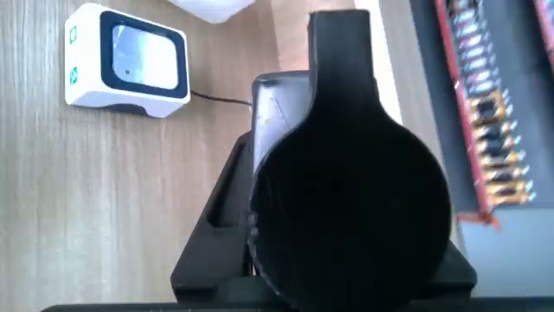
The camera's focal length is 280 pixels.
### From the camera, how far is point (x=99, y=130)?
32.0 centimeters.

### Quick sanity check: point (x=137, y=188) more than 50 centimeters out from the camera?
Nope.

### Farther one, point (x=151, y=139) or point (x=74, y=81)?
Point (x=151, y=139).

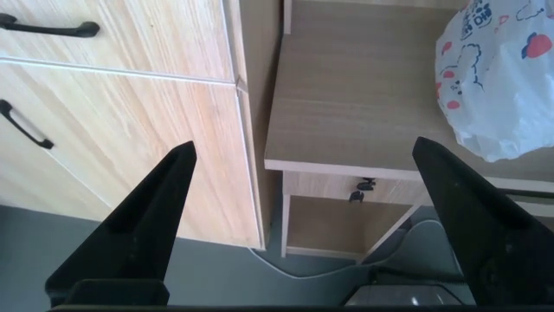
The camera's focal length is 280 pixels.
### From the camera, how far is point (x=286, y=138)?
46.8 centimeters.

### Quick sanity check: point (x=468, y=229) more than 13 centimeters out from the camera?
Nope.

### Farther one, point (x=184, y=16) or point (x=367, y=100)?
Point (x=367, y=100).

